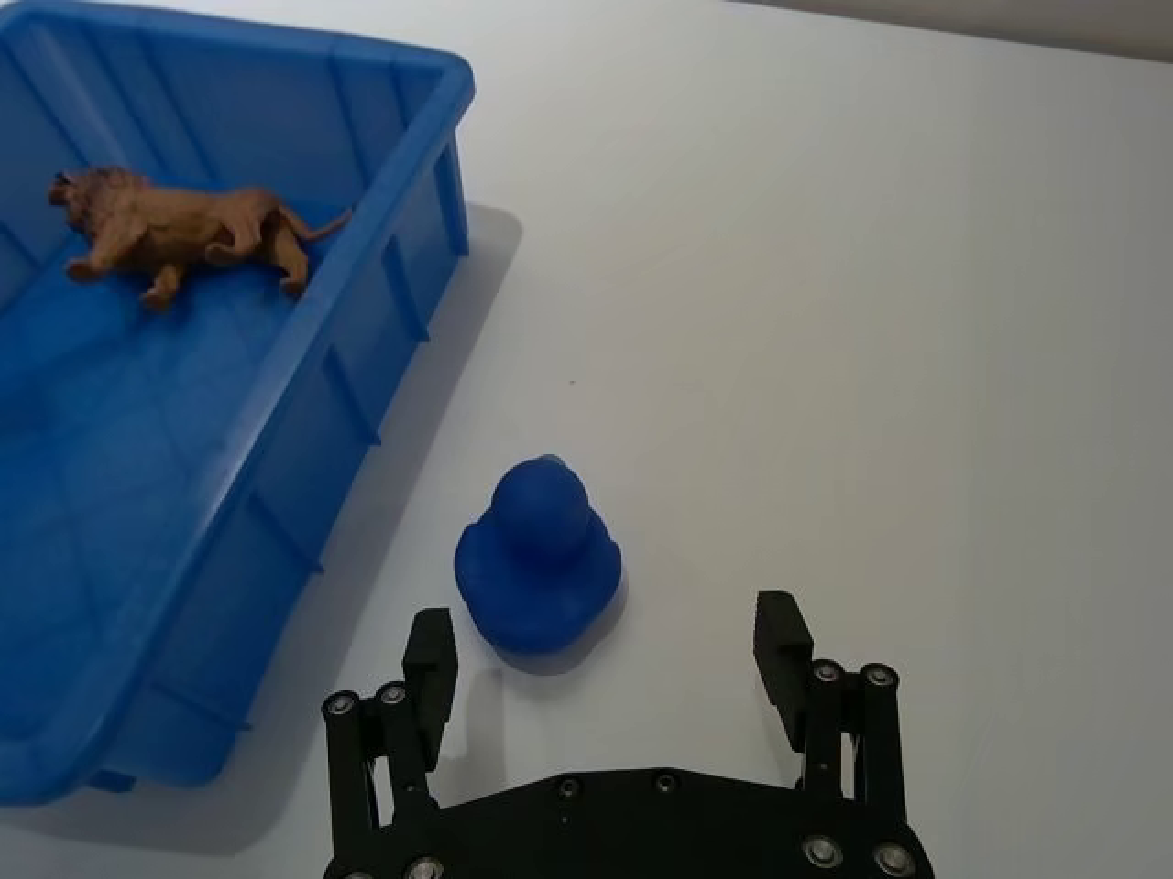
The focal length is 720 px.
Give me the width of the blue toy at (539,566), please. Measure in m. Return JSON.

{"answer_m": 0.043}

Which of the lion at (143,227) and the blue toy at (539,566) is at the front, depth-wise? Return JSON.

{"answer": "blue toy"}

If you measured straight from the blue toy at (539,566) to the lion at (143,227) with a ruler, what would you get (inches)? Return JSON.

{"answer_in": 7.8}

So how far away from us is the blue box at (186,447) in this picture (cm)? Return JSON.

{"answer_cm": 24.4}

